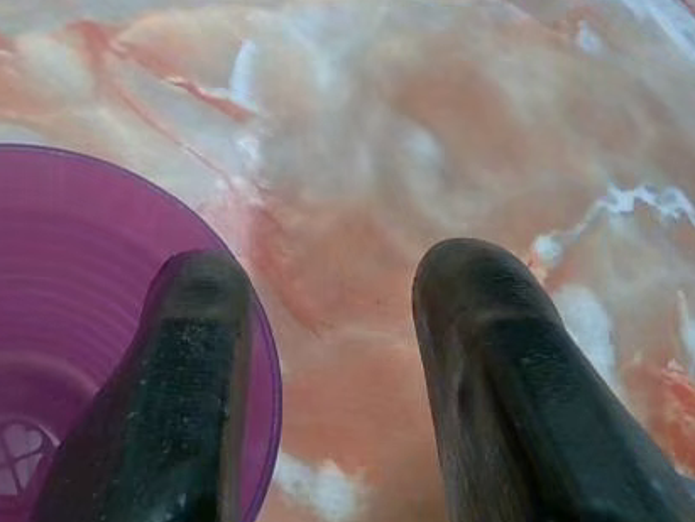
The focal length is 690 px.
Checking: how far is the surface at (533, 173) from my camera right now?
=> 0.289 m
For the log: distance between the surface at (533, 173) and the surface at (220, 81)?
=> 0.134 m
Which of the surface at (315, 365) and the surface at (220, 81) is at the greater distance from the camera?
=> The surface at (220, 81)
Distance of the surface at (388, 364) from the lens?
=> 0.216 m
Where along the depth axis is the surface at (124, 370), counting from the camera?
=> 0.068 m
